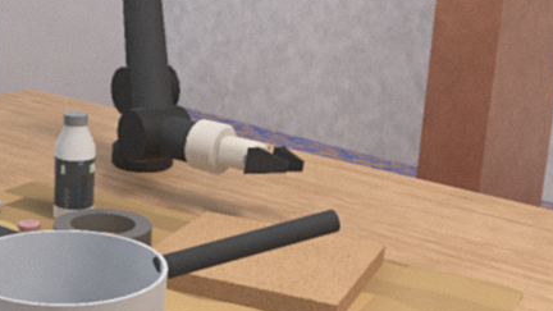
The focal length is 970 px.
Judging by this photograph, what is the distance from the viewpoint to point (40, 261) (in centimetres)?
86.3

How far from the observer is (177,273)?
82.2 cm

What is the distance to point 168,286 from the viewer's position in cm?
99.7

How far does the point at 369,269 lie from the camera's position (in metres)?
1.055

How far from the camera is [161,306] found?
0.783 metres

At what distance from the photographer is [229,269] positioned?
1004 millimetres

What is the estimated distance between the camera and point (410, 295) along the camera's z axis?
1.039 m
